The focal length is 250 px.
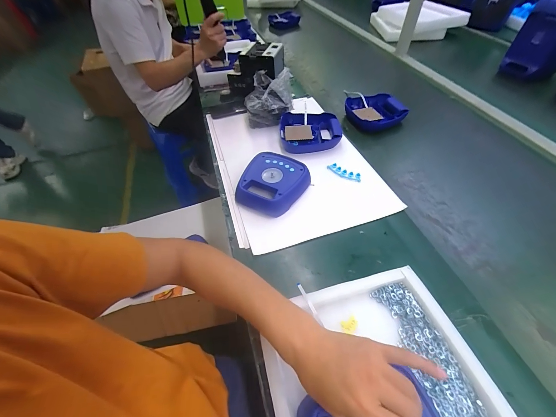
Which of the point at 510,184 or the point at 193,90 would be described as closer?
the point at 510,184

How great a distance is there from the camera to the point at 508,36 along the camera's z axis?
1.298 meters

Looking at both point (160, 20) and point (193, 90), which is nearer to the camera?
point (160, 20)

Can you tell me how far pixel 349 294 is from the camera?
0.435 meters

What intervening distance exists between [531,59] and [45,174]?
9.544ft

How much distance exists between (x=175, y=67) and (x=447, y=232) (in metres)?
1.002

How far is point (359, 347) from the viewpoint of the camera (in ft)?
0.950

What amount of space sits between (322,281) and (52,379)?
1.267 feet

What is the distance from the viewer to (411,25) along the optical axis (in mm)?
1048

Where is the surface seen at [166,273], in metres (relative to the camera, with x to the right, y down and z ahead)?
(-0.173, 0.101, 0.384)

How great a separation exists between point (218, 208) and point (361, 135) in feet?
2.201

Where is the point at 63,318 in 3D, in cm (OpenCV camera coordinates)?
(-22.4, 11.5, 25.6)

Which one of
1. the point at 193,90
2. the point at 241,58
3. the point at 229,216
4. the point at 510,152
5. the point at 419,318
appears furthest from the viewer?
the point at 193,90

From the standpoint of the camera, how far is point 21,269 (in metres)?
0.231

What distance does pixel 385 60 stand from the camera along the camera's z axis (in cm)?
125.6

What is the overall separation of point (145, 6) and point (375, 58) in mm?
1065

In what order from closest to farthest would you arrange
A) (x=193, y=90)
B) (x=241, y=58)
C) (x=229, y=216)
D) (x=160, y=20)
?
(x=229, y=216), (x=241, y=58), (x=160, y=20), (x=193, y=90)

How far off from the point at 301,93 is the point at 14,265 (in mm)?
959

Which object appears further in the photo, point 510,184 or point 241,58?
point 241,58

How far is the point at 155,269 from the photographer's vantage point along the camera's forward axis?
37.7 centimetres

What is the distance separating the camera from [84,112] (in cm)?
212.3

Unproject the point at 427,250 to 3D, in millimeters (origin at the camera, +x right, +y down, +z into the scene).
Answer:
(312, 88, 514)

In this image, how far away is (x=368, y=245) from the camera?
52.6cm
